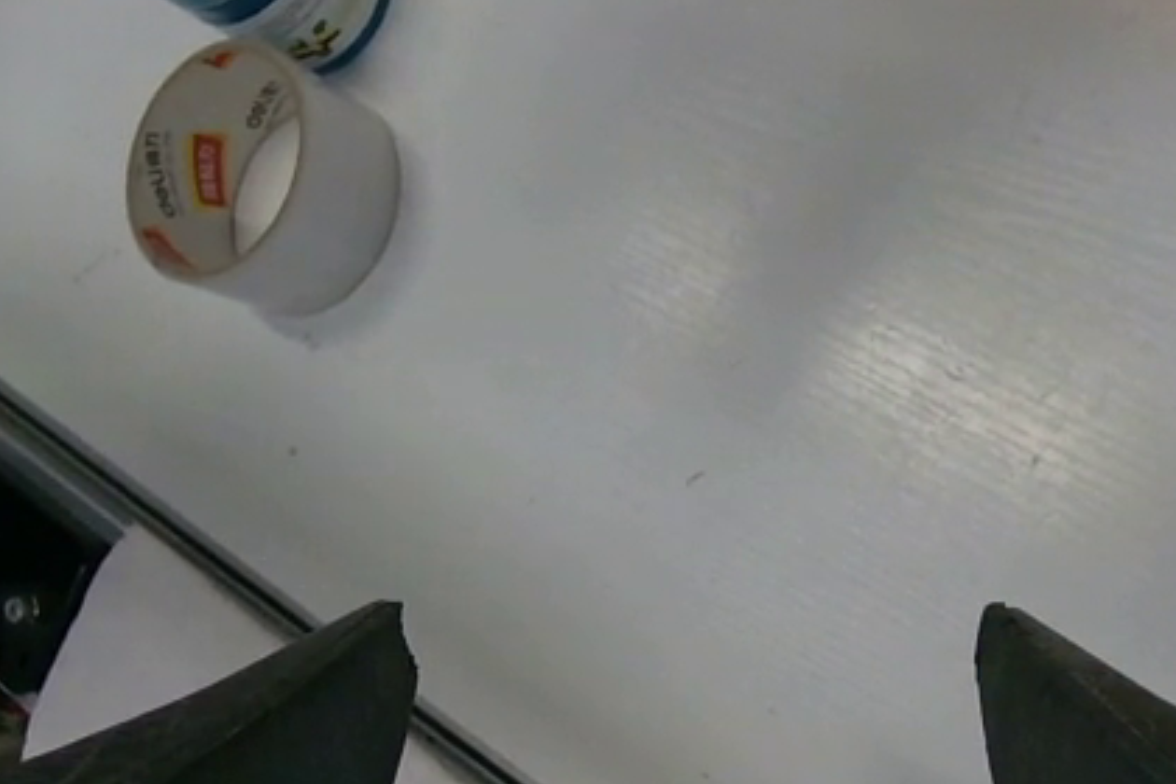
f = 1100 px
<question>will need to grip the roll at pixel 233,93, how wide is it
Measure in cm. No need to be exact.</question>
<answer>10 centimeters</answer>
